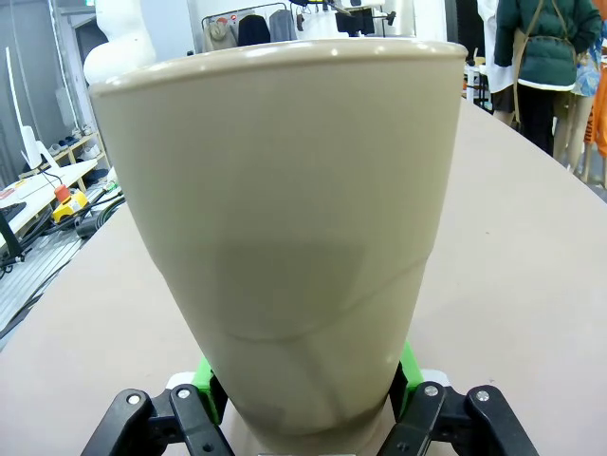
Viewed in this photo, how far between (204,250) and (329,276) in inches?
0.92

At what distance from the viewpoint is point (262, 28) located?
308.1 centimetres

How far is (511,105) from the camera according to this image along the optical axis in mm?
1673

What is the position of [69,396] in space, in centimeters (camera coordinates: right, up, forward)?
(-15.5, -10.2, 17.2)

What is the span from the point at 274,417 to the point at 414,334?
0.120m

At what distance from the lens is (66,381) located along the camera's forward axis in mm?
183

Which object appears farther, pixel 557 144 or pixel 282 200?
pixel 557 144

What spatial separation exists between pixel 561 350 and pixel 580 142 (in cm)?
213.1

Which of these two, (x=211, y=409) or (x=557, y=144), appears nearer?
(x=211, y=409)

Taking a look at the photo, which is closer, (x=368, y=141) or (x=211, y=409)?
(x=368, y=141)

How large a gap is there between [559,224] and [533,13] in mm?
1573

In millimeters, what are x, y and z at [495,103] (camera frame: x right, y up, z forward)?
(1208, 878, 1836)

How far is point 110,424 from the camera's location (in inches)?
2.92

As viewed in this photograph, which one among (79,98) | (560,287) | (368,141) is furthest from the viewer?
(79,98)

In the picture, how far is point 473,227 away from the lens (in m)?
0.273

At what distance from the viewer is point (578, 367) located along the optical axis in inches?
5.66

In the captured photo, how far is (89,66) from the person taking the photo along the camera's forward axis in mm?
548

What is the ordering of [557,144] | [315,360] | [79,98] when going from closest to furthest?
[315,360] < [557,144] < [79,98]

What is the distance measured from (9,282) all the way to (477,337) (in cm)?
84.2

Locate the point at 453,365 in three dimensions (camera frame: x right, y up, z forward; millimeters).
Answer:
(81, -68, 168)

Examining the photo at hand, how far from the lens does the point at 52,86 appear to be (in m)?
2.430

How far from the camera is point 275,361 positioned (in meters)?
0.078

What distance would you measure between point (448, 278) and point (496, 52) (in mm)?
1909
